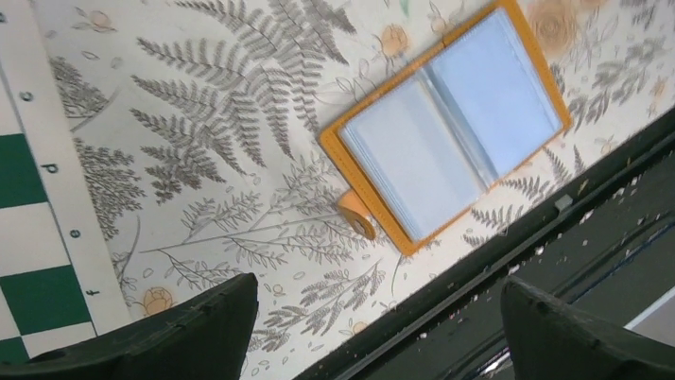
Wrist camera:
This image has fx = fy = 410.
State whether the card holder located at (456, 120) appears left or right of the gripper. Right, that's it.
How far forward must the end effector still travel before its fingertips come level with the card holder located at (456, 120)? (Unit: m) 0.15 m more.
